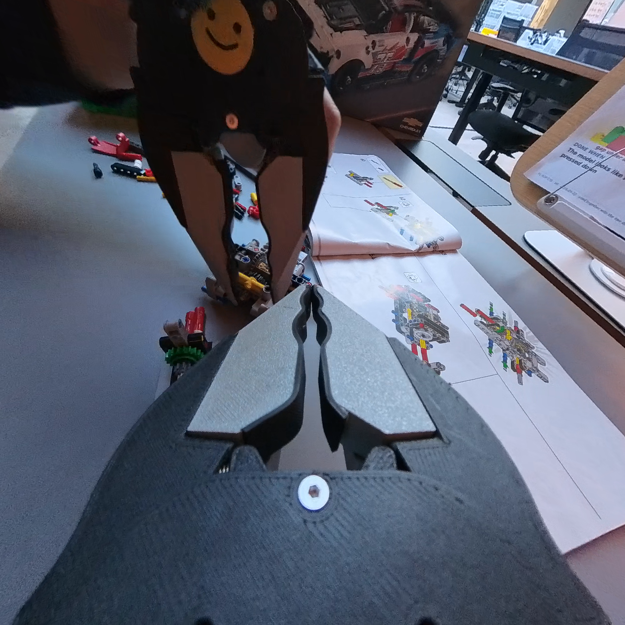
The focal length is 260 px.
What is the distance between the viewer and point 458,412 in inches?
2.75

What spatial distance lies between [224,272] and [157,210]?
0.571ft

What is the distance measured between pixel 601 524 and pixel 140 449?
0.861 ft

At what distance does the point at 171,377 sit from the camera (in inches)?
6.64

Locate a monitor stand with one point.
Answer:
(575, 253)

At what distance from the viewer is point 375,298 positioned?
0.823ft

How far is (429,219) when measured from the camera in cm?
33.8

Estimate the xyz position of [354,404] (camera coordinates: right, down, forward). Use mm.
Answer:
(11, 25, 71)

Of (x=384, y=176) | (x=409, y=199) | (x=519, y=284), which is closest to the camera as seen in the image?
(x=519, y=284)

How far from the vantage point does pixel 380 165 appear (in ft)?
1.460

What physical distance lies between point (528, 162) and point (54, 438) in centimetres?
51.0

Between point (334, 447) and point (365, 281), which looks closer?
point (334, 447)

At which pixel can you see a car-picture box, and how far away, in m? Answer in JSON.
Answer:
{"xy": [389, 50], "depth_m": 0.506}

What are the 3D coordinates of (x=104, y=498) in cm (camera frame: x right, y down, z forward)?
(-4.1, 3.7, 5.2)

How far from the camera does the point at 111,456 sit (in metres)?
0.145

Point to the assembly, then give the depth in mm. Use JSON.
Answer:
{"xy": [250, 267], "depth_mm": 215}

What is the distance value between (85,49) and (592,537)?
450 millimetres

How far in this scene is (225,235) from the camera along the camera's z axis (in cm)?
16.4

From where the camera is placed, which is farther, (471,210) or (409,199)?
(471,210)

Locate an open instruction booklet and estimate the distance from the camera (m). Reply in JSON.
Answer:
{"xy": [439, 304], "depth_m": 0.260}

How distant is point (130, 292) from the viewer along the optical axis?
213 mm
